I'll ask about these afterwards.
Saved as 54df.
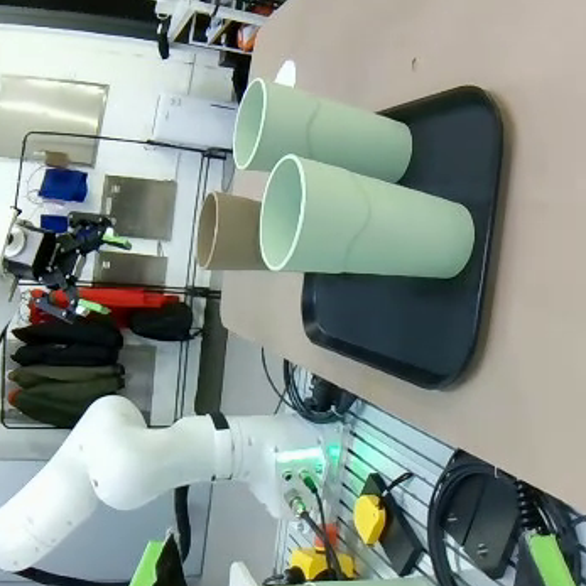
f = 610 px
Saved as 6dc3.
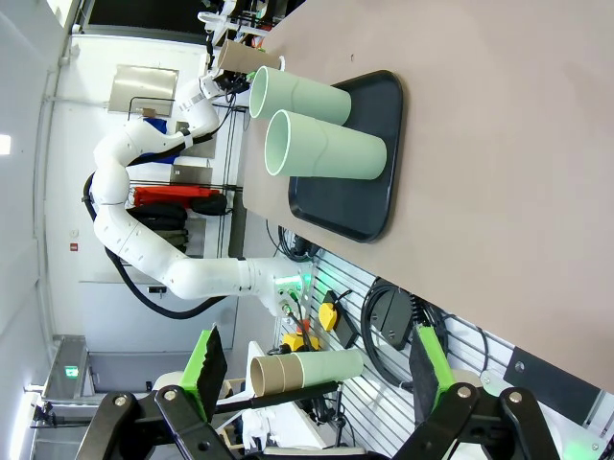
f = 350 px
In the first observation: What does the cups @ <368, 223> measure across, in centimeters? It's about 7.6 cm across.
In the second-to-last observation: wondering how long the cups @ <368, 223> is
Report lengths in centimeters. It measures roughly 17.3 cm.
